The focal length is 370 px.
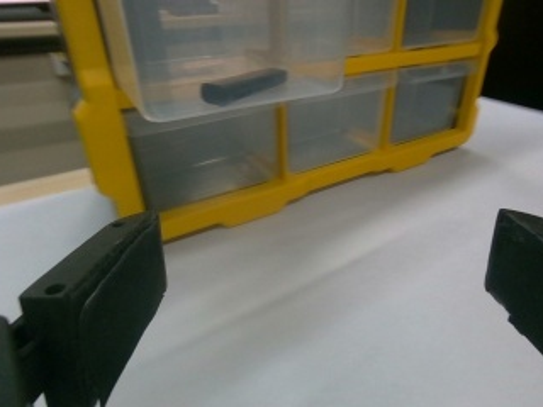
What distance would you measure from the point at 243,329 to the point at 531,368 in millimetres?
159

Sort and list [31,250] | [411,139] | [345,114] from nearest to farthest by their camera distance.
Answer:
[31,250], [345,114], [411,139]

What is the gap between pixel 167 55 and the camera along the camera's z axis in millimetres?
174

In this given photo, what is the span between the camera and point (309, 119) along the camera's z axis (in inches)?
12.46

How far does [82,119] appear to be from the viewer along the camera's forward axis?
21.7cm

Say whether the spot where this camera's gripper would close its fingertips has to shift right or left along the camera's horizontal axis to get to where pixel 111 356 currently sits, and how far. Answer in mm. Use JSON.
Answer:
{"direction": "left", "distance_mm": 45}

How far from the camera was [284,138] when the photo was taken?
0.30 meters

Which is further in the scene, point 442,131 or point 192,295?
point 442,131

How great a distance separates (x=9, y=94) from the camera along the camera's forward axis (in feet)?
3.92

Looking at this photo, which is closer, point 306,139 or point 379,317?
point 379,317

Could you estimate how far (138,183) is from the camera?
0.26 m

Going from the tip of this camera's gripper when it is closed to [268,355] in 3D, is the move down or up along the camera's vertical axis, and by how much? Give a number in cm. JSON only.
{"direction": "down", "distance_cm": 7.6}

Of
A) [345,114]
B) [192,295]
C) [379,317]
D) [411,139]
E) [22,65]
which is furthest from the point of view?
[22,65]

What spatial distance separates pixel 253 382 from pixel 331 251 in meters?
0.12

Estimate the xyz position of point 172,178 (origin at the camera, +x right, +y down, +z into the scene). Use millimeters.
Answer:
(-74, -18, 277)

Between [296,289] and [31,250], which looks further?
[31,250]

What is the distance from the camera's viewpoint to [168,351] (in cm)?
20.6

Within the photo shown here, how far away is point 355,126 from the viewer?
0.35m

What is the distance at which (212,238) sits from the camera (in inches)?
11.62

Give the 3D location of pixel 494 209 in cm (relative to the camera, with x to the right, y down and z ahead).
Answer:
(20.1, 0.5, 32.1)

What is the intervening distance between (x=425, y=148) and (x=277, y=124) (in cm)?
18.5

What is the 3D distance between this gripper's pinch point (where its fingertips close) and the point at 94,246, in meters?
0.06

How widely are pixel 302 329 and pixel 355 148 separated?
0.667 feet

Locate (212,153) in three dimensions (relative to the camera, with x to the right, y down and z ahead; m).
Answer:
(-0.045, -0.038, 0.285)

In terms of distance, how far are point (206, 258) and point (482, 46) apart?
35.4 cm

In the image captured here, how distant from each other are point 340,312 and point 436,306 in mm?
62

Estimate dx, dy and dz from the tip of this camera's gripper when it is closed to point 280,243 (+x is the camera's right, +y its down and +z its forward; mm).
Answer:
(-7, 24, 175)
